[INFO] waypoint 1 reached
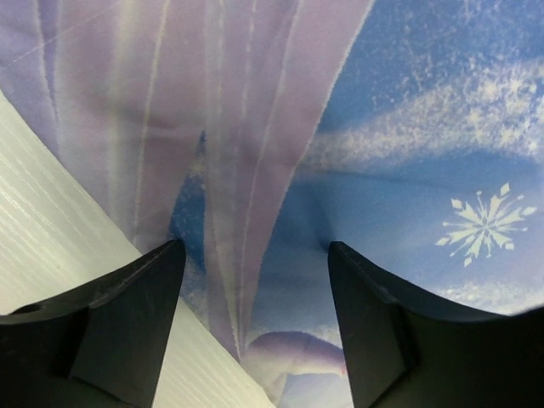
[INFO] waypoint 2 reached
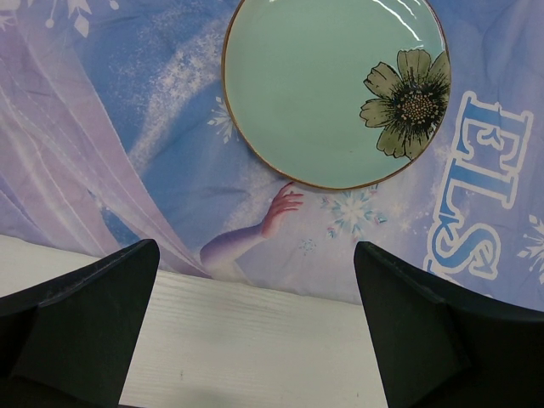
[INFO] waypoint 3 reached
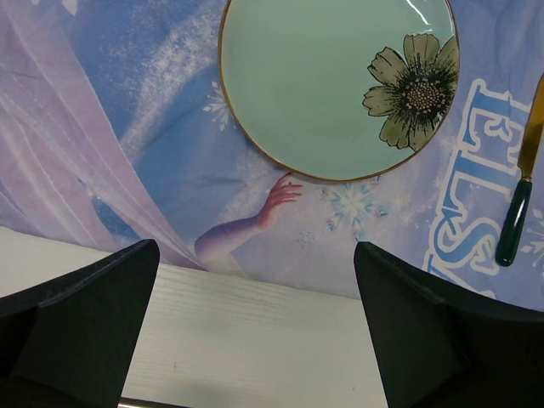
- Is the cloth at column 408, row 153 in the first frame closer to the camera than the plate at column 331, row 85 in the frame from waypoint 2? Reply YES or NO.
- YES.
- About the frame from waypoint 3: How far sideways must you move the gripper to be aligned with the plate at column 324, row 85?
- Right: 2.0 in.
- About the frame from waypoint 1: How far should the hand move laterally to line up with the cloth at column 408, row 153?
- Right: 2.5 in.
